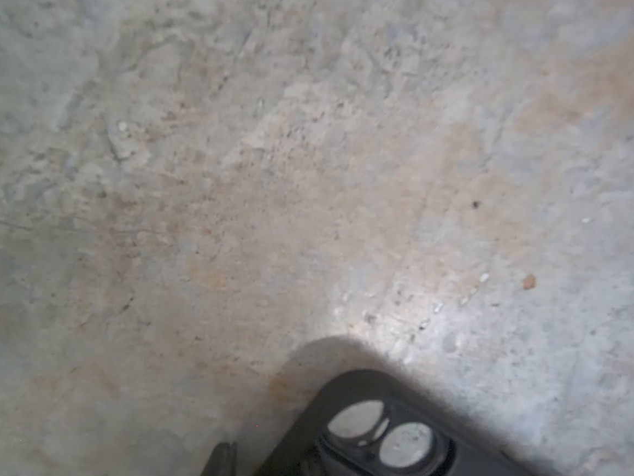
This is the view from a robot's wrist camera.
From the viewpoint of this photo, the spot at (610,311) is 4.3 inches away.
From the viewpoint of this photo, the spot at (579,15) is 3.6 inches away.
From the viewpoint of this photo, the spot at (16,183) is 2.8 inches away.
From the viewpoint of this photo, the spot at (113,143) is 2.9 inches away.
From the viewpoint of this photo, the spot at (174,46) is 2.9 inches away.
